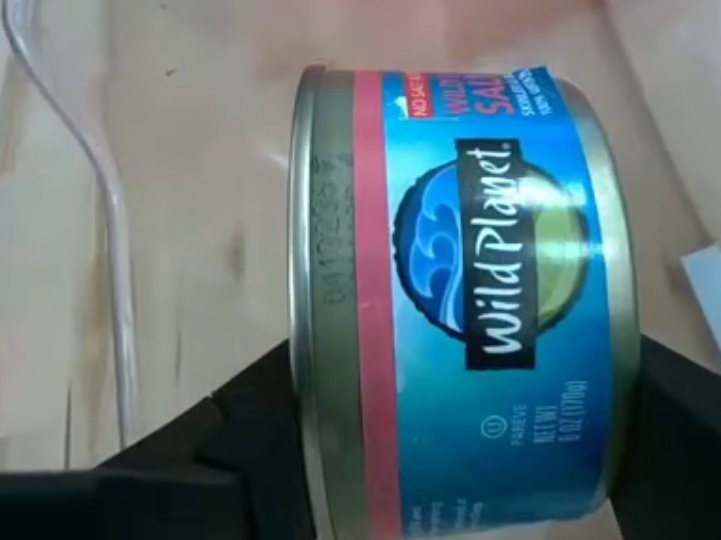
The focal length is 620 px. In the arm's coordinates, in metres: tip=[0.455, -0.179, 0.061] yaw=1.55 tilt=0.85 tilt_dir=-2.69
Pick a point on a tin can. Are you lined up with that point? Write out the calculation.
Tin can: at (461, 308)
Spot straight below the gripper: (469, 347)
Gap right in the picture ≈ 0.012 m
Gap up in the picture ≈ -0.002 m
Picture right, in the arm's axes = (cos(yaw), sin(yaw)) = (cos(1.55), sin(1.55)) = (0.021, 1.000)
Picture up, in the arm's axes = (-sin(yaw), cos(yaw)) = (-1.000, 0.021)
Move = gap right * picture right + gap up * picture up = 0.012 * (0.021, 1.000) + (-0.002) * (-1.000, 0.021) = (0.002, 0.012) m
New position = tip + move = (0.455, -0.179) + (0.002, 0.012) = (0.457, -0.167) m
Distance to move = sqrt(0.002^2 + 0.012^2) = 0.012 m
Lined up (within 0.02 m)? 0.012 < 0.02, so yes
